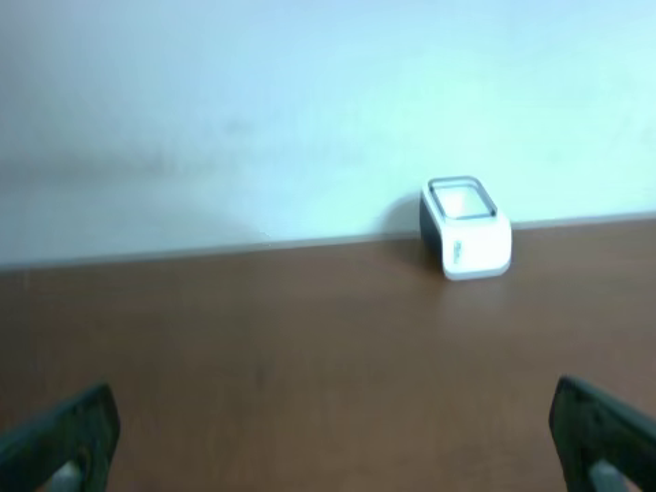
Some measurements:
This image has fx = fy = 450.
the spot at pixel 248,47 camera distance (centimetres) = 55
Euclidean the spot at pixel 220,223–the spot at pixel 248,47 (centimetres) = 24
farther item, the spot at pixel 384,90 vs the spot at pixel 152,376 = spot at pixel 384,90
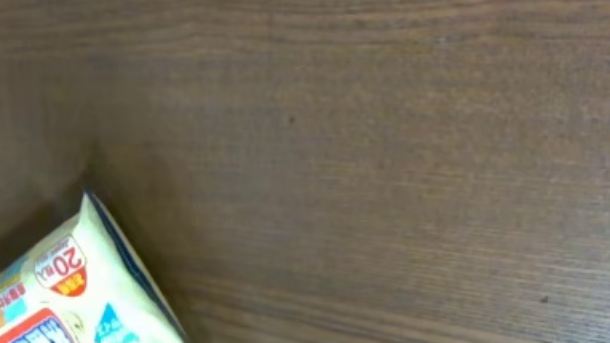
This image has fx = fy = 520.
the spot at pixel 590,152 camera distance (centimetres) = 22
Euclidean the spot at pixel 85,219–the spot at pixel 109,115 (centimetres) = 6
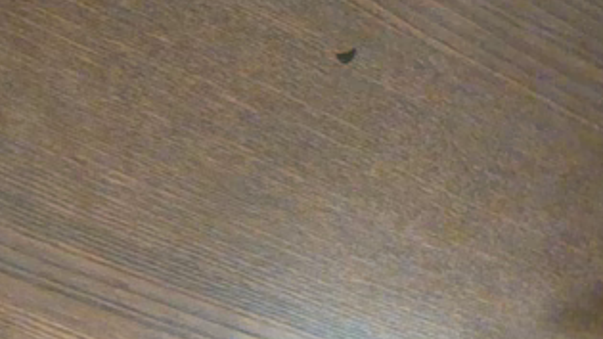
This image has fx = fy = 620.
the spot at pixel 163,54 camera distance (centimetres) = 26
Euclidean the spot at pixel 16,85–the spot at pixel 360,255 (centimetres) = 17
